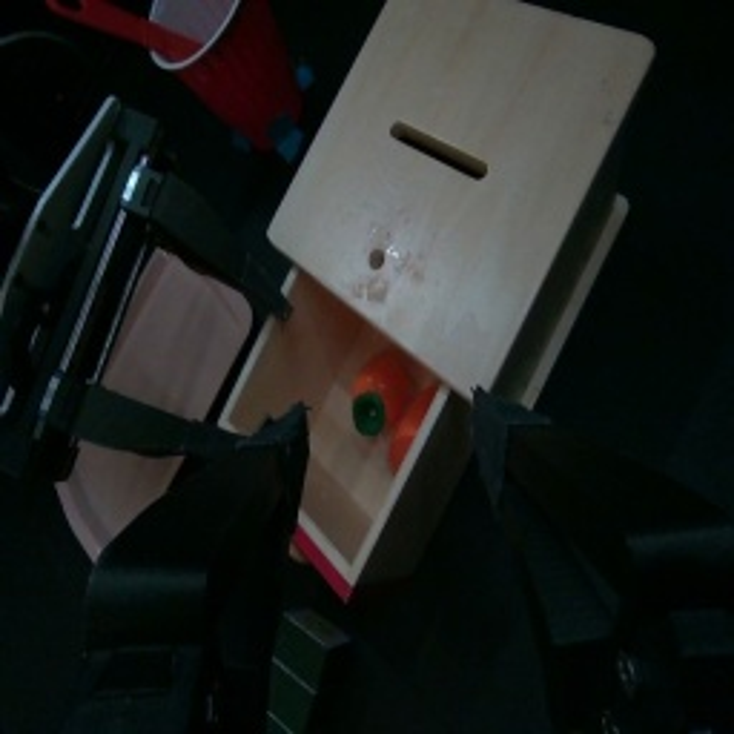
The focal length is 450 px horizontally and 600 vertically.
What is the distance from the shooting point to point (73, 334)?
0.194 metres

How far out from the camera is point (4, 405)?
185mm

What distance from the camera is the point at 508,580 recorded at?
1.001ft

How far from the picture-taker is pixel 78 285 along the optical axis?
19.6 cm

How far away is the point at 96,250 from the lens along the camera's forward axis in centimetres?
19.7

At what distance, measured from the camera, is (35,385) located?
19.0 cm

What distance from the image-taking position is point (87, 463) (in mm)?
454

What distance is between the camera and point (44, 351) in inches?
7.54
